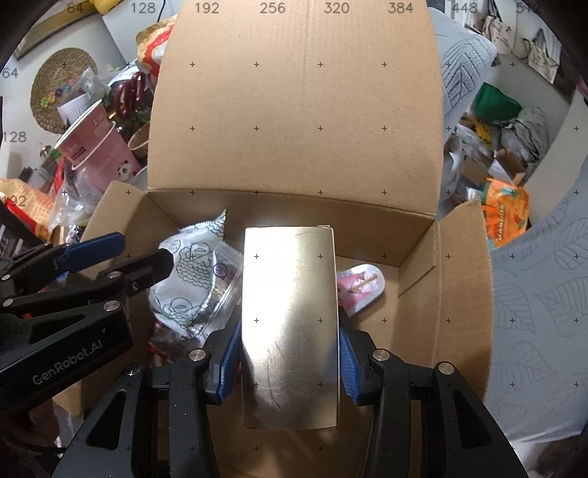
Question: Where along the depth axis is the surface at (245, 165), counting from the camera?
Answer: About 14.1 cm.

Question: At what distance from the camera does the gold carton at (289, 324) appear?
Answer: About 9.6 cm.

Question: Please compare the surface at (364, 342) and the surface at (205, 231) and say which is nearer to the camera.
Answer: The surface at (364, 342).

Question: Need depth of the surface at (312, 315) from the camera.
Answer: About 9.7 cm.

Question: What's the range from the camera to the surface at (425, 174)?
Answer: About 11.0 cm.

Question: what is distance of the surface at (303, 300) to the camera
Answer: About 9.9 cm.

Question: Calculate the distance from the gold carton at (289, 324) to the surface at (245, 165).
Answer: About 10.3 cm.

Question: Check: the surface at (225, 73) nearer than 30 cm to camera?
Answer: Yep.

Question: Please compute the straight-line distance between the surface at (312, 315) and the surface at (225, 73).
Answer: About 16.7 cm.

